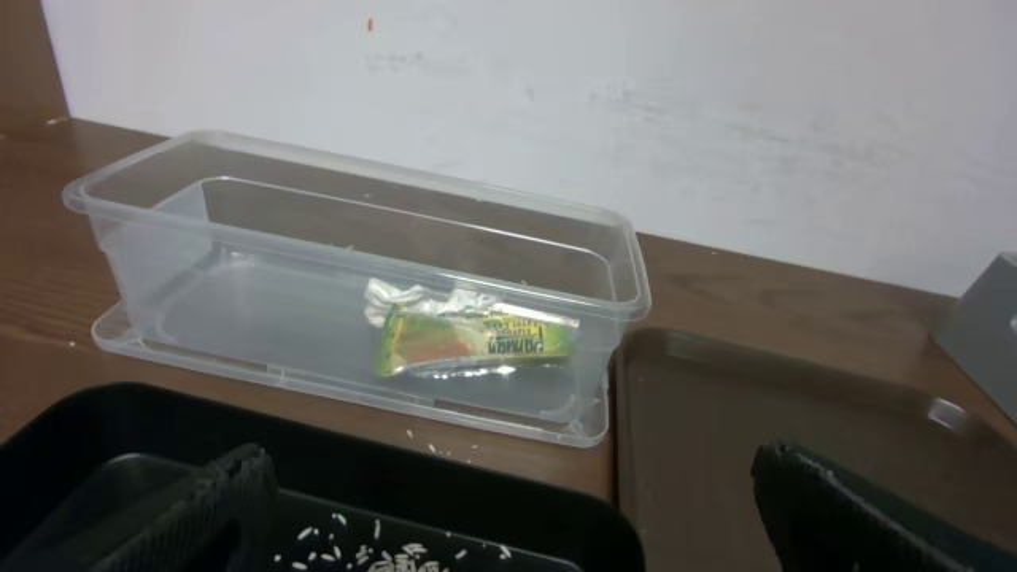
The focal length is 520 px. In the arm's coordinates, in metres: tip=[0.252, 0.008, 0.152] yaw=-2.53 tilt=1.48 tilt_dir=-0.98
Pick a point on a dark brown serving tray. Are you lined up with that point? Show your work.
Dark brown serving tray: at (715, 396)
Going straight down, the gripper lands: below the image
Offset right in the image ≈ 0.187 m
Offset up in the image ≈ 0.221 m
Image right, in the arm's axes = (cos(yaw), sin(yaw)) = (cos(-2.53), sin(-2.53)) = (-0.819, -0.574)
Image up, in the arm's axes = (-sin(yaw), cos(yaw)) = (0.574, -0.819)
Move = offset right × image right + offset up × image up = 0.187 × (-0.819, -0.574) + 0.221 × (0.574, -0.819) = (-0.026, -0.288) m
Goal = tip + move = (0.252, 0.008) + (-0.026, -0.288) = (0.226, -0.280) m
Distance to move = √((-0.026)² + (-0.288)²) = 0.289 m
Lined up (within 0.02 m)? 0.289 ≥ 0.02, so no
